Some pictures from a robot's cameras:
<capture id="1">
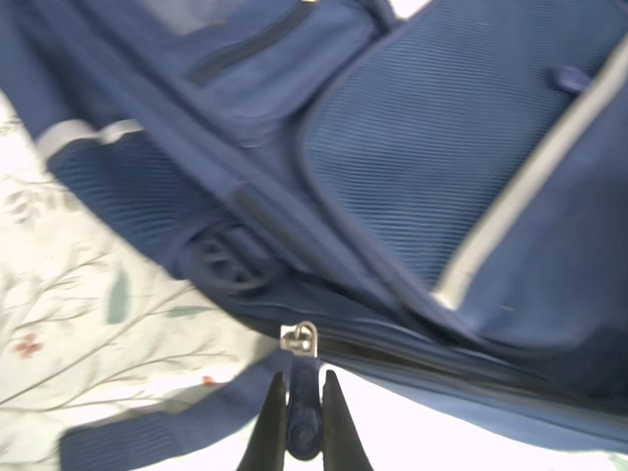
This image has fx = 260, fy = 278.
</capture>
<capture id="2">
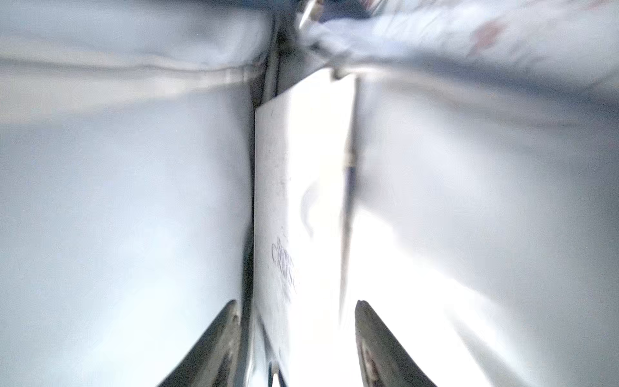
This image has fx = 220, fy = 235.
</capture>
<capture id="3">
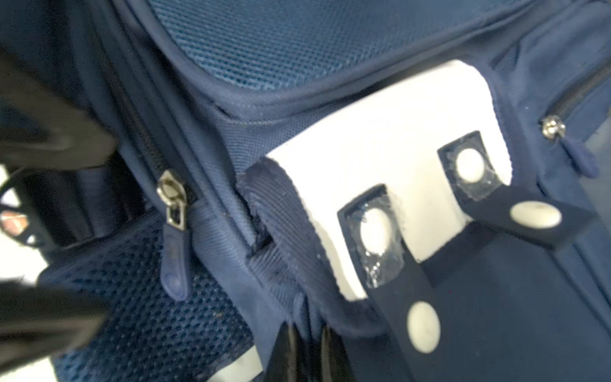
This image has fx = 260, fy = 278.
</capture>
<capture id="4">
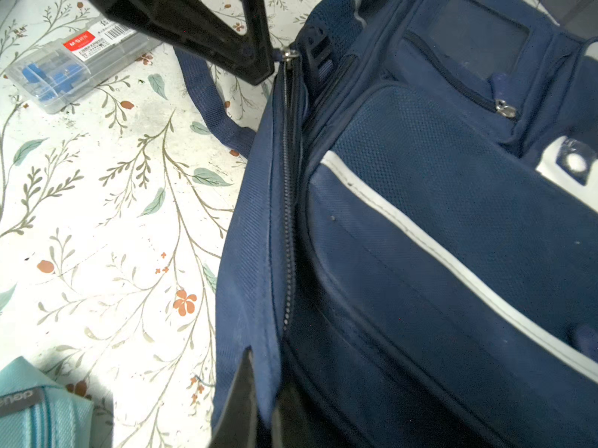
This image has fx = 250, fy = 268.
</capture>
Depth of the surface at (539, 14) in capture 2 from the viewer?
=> 6.6 cm.
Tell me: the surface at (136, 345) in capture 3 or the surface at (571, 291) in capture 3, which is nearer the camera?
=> The surface at (136, 345) in capture 3.
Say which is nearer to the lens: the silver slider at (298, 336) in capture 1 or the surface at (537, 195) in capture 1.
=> The silver slider at (298, 336) in capture 1.
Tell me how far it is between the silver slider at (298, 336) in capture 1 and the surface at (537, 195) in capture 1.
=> 12.8 cm.
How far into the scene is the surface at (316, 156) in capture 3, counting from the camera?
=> 8.5 cm.
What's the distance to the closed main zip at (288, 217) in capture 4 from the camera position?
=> 9.5 cm.
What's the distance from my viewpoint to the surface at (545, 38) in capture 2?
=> 6.6 cm.
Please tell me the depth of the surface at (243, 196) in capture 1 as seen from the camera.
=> 11.7 cm.
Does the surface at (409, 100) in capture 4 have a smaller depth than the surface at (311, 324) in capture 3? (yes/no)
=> No.
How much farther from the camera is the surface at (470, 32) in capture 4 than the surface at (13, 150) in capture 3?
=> 15.8 cm.
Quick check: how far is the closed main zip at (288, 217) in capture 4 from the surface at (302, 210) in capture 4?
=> 2.4 cm.
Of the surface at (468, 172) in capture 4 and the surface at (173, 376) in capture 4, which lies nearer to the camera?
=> The surface at (173, 376) in capture 4.
